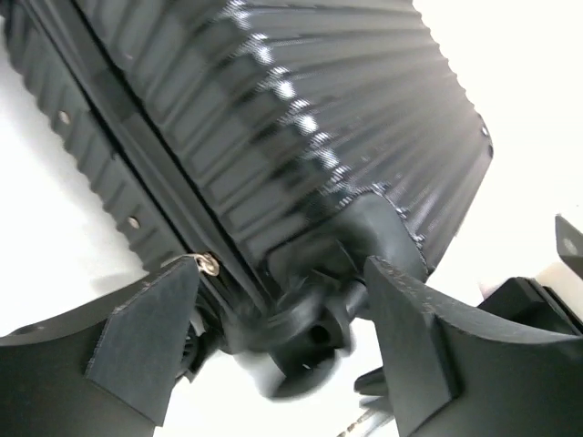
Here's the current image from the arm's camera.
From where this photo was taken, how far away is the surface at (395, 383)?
11.0 centimetres
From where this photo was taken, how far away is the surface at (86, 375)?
7.1 centimetres
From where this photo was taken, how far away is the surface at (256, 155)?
19.6 centimetres
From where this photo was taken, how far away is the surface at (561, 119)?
62.0 centimetres
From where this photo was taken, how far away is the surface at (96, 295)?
28.2 centimetres
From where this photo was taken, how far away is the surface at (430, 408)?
8.2 centimetres
